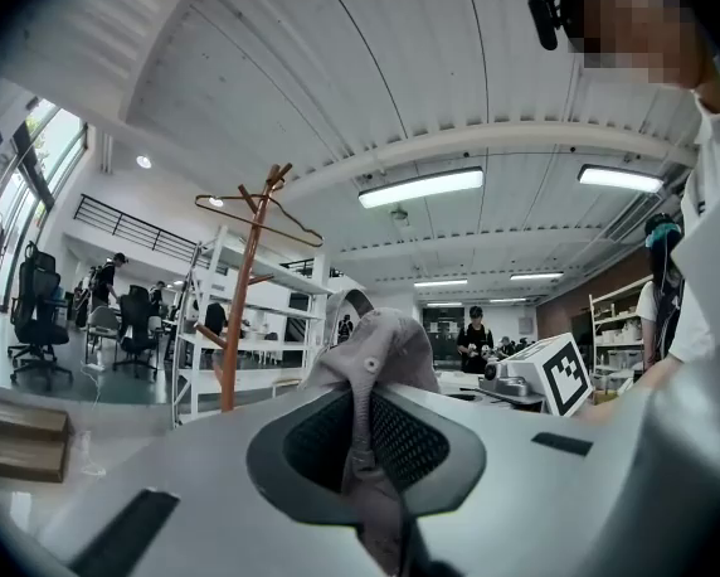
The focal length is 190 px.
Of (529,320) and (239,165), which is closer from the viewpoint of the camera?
(239,165)

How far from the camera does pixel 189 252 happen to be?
5.736 metres

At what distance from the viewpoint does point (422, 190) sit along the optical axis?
5.387 ft

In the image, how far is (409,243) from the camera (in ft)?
11.162

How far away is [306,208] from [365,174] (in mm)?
1103

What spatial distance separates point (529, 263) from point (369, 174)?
167.88 inches

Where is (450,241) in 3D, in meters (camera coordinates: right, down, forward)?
(1.571, -0.823, 3.099)

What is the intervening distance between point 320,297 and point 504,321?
5.981m

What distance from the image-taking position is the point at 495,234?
277.4 cm

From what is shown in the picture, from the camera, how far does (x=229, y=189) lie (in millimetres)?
2001

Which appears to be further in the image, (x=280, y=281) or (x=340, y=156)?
(x=280, y=281)

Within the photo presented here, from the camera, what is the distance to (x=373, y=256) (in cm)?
369.2

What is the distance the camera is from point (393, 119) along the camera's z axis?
129.1cm

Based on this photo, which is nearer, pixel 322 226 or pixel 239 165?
pixel 239 165

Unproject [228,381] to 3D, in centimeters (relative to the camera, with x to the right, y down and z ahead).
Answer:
(-31.9, 22.6, 38.3)

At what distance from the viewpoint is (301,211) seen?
8.829ft

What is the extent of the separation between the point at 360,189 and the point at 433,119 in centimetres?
115.2

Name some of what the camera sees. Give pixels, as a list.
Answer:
- hanger (263, 214)
